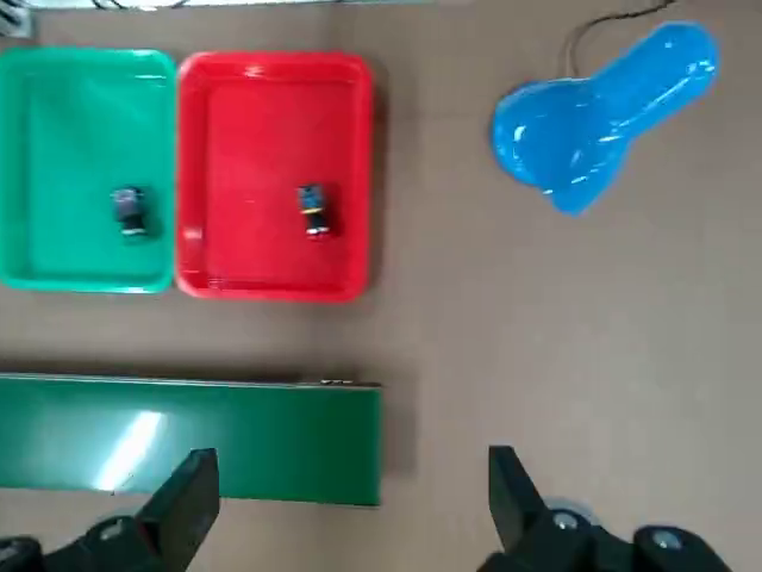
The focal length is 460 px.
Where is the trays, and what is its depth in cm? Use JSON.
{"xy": [275, 255], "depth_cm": 65.3}
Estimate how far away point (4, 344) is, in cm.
68.4
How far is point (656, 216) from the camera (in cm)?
62.5
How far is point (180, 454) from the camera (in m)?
0.601
